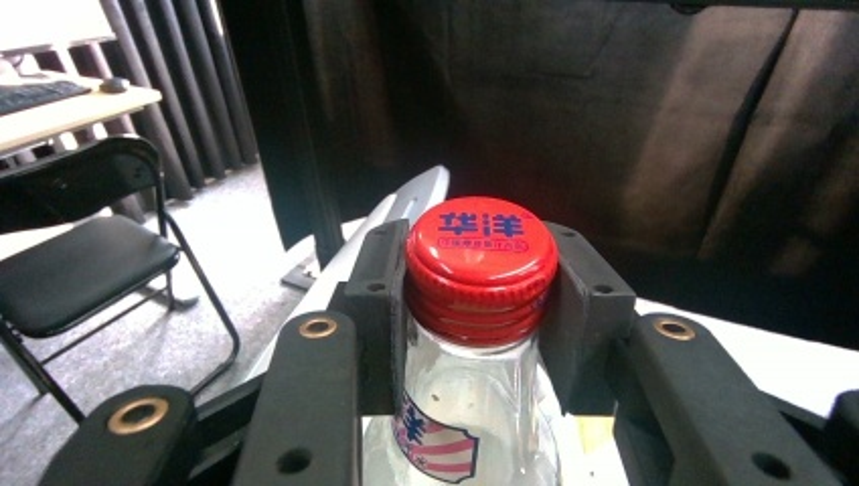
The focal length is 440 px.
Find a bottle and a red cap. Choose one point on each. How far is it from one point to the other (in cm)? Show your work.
Bottle: pixel (466, 436), depth ~ 9.3 cm
Red cap: pixel (481, 250), depth ~ 8.9 cm
Gap across the image ~ 4.0 cm
Depth gap = 9.3 - 8.9 = 0.4 cm
Total distance = sqrt(gap across the image**2 + depth gap**2) = sqrt(4.0**2 + 0.4**2) = 4.0 cm
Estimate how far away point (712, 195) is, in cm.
108.2
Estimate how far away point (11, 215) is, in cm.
84.0
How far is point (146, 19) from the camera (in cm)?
178.9
